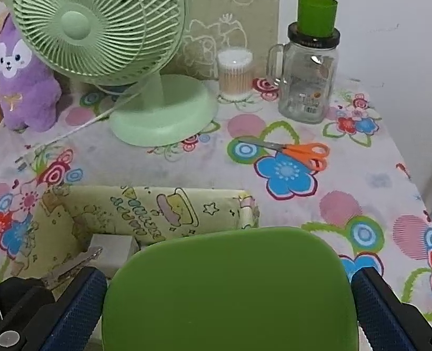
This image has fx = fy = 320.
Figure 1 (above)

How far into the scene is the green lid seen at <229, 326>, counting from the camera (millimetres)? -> 100 millimeters
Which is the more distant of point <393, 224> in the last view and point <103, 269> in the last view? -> Point <393, 224> in the last view
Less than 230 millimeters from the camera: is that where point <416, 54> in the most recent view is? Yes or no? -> No
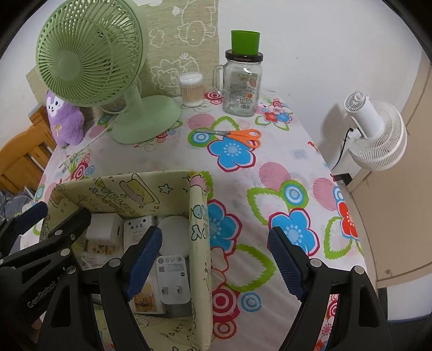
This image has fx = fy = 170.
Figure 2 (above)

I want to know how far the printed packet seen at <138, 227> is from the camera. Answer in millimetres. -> 185 millimeters
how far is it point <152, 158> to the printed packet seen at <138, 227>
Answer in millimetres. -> 139 millimeters
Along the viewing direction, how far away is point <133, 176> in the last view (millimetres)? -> 142 millimeters
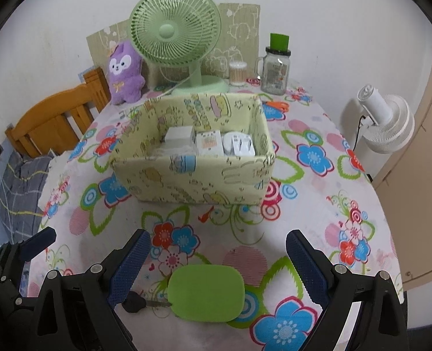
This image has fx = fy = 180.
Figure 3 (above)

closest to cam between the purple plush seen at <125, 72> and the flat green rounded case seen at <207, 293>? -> The flat green rounded case
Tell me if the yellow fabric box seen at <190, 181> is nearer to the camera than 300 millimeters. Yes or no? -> Yes
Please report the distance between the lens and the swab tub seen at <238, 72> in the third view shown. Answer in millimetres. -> 473 millimeters
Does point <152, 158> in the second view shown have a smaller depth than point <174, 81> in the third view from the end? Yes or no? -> Yes
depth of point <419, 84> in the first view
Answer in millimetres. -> 571 millimeters
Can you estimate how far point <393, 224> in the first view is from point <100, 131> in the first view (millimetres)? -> 443 millimeters
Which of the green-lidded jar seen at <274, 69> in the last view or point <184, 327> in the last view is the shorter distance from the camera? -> Point <184, 327> in the last view
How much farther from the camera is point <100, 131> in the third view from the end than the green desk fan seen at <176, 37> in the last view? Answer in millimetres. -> 215 millimeters
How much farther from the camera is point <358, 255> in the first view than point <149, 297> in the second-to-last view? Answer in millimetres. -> 184 millimeters
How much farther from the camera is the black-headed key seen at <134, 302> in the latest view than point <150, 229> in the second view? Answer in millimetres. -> 54 millimeters
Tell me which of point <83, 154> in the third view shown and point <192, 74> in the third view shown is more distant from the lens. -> Point <192, 74> in the third view shown
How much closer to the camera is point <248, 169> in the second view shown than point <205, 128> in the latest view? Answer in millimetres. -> 55 millimeters
